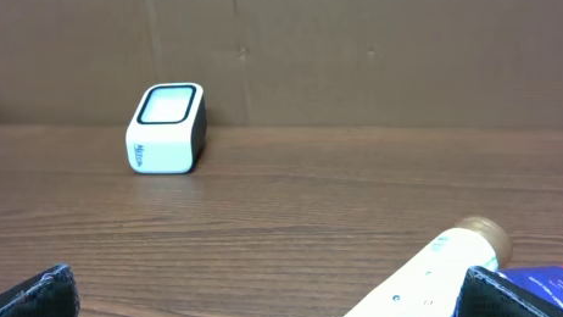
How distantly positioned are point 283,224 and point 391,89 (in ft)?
0.93

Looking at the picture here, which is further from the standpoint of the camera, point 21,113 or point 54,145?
point 21,113

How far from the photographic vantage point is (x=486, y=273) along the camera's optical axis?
89 mm

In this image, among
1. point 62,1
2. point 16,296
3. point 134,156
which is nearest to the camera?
point 16,296

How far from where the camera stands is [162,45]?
2.011 ft

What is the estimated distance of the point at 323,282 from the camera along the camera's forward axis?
342mm

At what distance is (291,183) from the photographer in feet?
1.59

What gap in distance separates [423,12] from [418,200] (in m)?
0.26

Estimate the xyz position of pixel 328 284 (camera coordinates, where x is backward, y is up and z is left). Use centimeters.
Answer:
(-33.9, -10.6, -3.9)

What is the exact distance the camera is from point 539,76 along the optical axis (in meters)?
0.53

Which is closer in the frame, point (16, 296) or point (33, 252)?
point (16, 296)

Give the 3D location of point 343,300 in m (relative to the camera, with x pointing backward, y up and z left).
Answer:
(-0.324, -0.114, -0.049)

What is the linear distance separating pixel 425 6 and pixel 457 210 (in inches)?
10.74

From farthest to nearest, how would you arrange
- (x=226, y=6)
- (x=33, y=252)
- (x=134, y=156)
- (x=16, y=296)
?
(x=226, y=6) > (x=134, y=156) > (x=33, y=252) > (x=16, y=296)

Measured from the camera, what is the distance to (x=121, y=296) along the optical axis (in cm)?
33.9

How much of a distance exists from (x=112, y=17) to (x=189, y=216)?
37.3 centimetres

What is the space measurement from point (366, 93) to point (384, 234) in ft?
0.86

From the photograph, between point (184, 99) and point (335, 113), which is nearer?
point (184, 99)

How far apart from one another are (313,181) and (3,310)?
0.43m

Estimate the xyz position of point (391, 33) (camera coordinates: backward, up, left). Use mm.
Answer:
(-543, 172, -151)

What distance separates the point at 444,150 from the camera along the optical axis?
0.53 metres

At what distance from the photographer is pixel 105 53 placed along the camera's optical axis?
2.092 ft

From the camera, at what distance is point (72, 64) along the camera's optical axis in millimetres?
660
